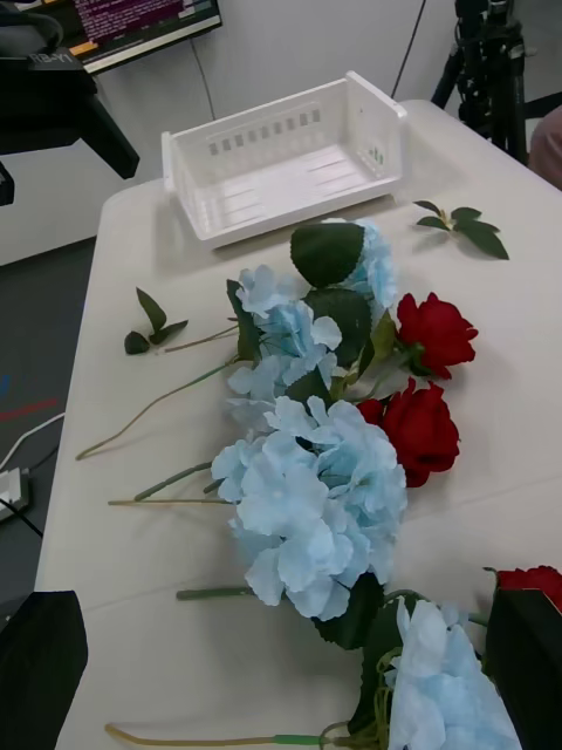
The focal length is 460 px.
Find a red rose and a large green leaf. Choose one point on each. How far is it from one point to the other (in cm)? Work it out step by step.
Red rose: at (444, 334), depth ~ 43.7 cm
Large green leaf: at (328, 253), depth ~ 48.3 cm
Difference in the image plane ~ 13.8 cm
Depth difference = 48.3 - 43.7 = 4.6 cm
Straight-line distance = sqrt(difference in the image plane**2 + depth difference**2) = sqrt(13.8**2 + 4.6**2) = 14.5 cm
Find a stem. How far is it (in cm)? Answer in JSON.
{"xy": [129, 425], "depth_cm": 53.6}
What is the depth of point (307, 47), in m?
2.10
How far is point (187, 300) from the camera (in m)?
0.68
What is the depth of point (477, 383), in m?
0.47
